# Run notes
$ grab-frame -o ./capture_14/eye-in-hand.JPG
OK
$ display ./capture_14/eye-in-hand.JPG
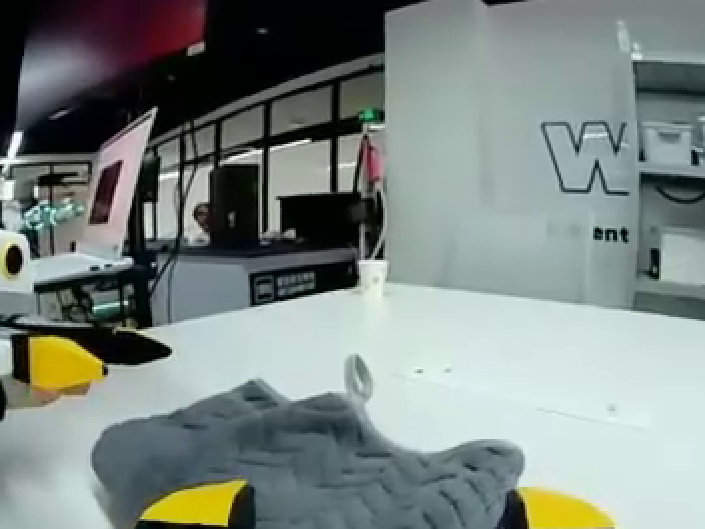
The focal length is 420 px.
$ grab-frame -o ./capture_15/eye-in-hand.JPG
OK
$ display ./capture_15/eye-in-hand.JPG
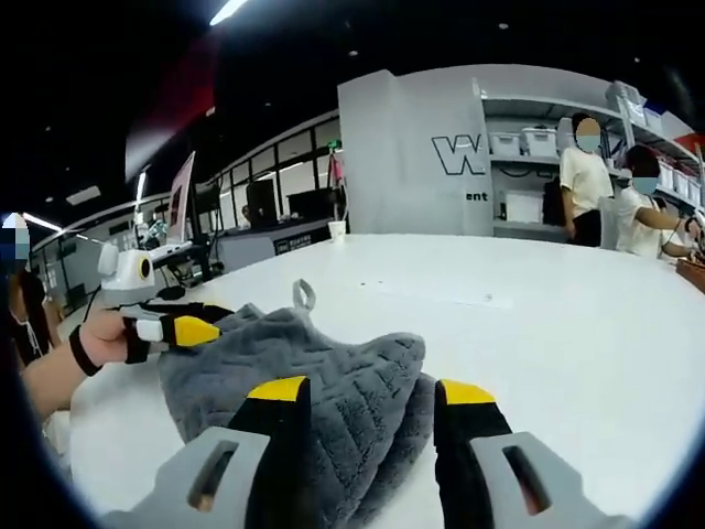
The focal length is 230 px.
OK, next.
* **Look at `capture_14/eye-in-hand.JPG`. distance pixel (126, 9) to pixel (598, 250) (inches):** 101.5
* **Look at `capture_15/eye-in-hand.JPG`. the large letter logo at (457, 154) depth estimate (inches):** 84.5
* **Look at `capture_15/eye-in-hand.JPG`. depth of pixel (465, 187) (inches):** 88.2
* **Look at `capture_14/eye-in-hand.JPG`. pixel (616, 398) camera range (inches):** 14.8
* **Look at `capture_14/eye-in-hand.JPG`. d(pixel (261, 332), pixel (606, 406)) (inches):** 20.6
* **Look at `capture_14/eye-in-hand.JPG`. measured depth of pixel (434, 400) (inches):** 16.1
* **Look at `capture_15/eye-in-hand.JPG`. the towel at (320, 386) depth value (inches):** 5.1
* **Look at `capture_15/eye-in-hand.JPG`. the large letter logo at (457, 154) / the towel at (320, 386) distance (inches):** 104.2
